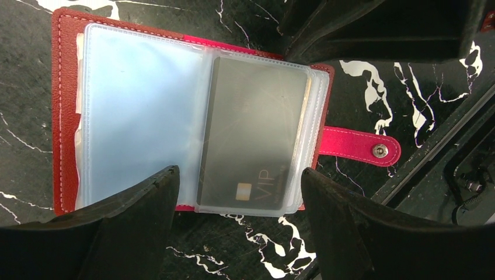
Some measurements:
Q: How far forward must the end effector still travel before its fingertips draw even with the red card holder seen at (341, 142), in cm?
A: 3.5 centimetres
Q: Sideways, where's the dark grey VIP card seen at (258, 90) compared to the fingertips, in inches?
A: right: 0.4 inches
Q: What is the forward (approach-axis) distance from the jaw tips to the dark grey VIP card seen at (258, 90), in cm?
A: 3.0 centimetres
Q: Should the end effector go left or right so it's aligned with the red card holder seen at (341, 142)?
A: right
